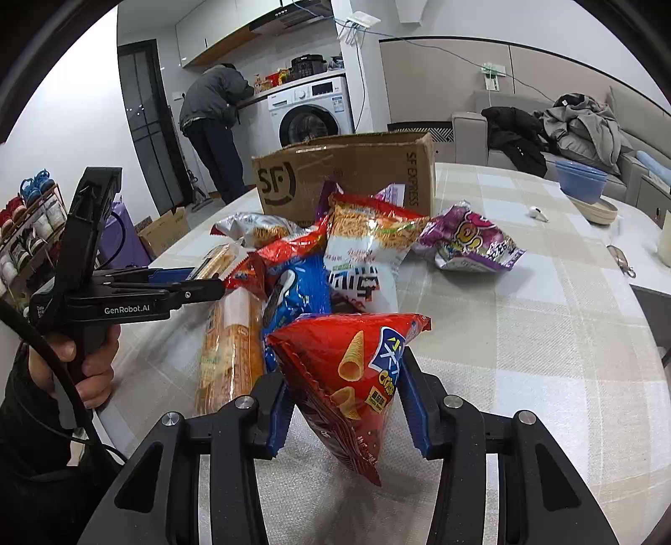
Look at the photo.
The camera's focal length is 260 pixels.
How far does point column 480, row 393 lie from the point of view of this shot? Close to 0.137 meters.
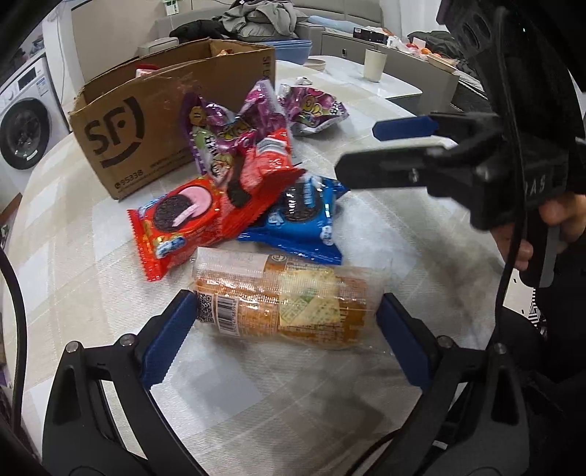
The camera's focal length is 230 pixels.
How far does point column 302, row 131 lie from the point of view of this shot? Close to 0.303 meters.
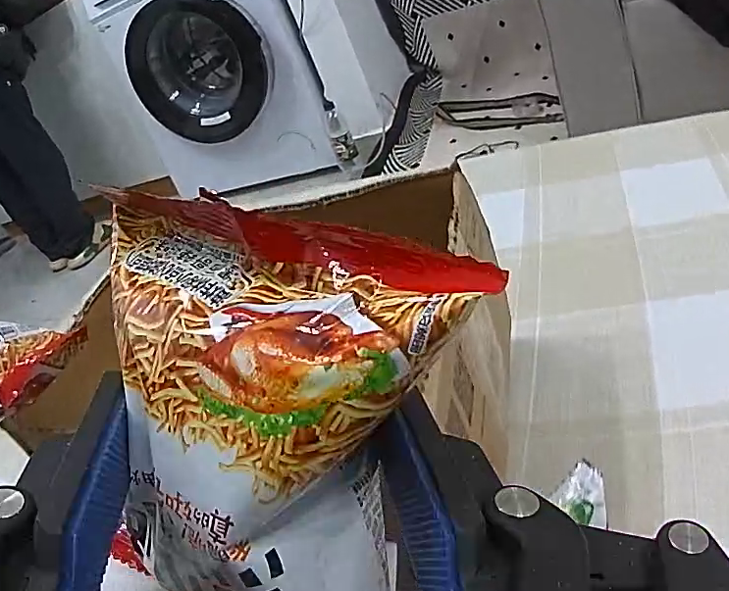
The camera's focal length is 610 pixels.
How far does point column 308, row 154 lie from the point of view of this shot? Close to 1.990 meters.
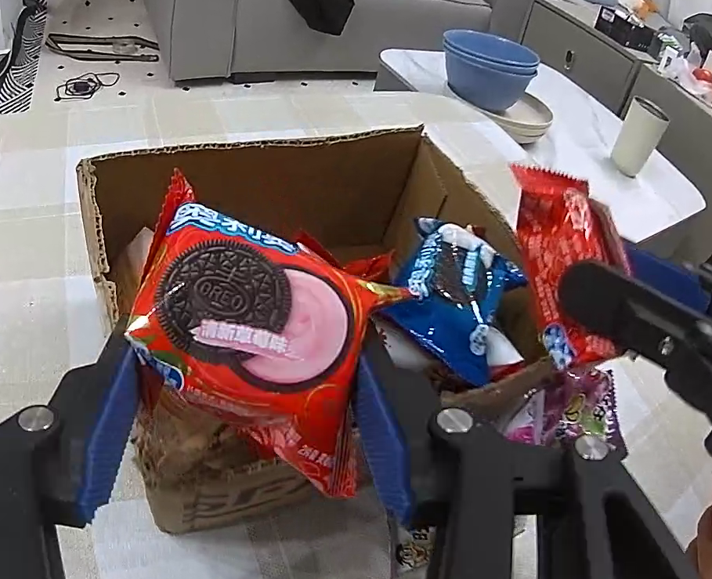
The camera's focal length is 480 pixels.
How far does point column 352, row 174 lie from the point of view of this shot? Close to 0.355 meters.
